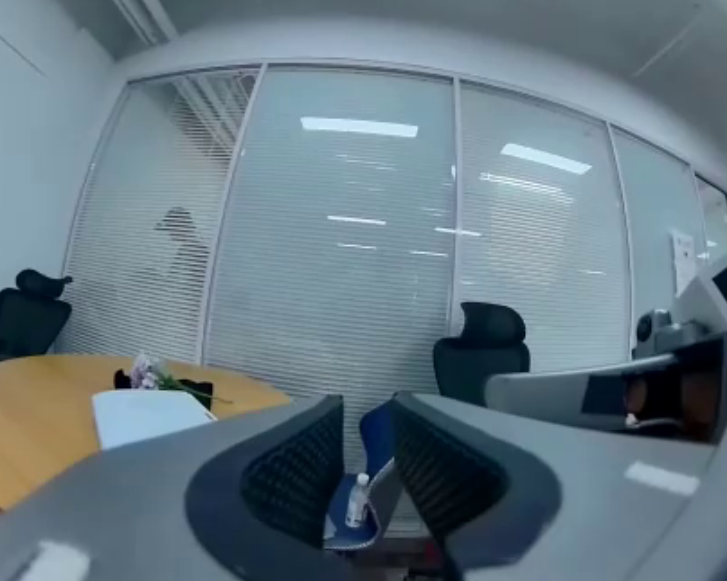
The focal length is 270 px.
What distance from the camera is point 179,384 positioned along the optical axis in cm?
70.5

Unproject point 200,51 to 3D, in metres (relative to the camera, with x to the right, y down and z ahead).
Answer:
(-1.094, -1.548, 1.234)

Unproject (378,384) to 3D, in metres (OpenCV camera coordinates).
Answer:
(0.065, 0.406, 1.151)

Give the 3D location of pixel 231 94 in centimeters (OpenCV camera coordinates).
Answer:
(-77.1, -111.1, 123.8)

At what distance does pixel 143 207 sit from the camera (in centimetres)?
118.7

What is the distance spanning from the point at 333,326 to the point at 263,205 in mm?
647

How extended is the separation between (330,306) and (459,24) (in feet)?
6.615

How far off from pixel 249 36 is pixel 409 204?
1.553 m

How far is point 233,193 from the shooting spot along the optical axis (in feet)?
3.914

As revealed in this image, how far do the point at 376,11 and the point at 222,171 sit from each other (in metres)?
1.488

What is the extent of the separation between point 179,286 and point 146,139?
0.966 m

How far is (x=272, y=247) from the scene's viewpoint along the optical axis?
118.2 cm

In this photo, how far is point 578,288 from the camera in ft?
3.888

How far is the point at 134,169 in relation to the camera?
1203 millimetres

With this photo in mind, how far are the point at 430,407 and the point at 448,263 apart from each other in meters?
1.169

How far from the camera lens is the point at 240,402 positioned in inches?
31.65

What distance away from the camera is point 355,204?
119.9 centimetres

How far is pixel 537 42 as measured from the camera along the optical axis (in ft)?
4.172
